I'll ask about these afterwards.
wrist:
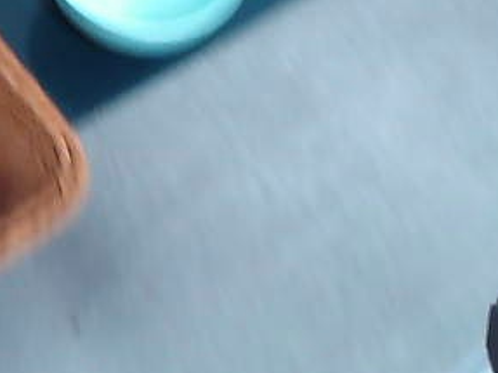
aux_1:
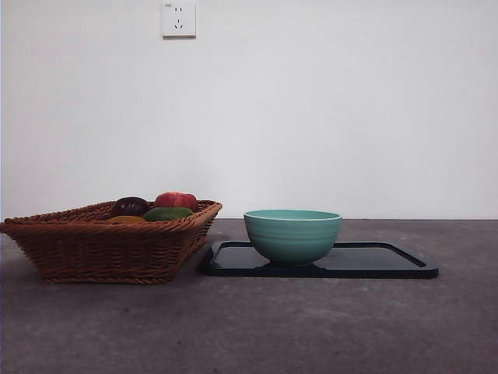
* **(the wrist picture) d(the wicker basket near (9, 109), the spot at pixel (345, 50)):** 24.0 centimeters
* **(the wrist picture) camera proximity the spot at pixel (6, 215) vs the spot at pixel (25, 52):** The spot at pixel (6, 215)
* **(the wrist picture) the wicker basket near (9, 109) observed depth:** 39.2 centimeters
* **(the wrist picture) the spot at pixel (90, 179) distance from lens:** 44.7 centimeters
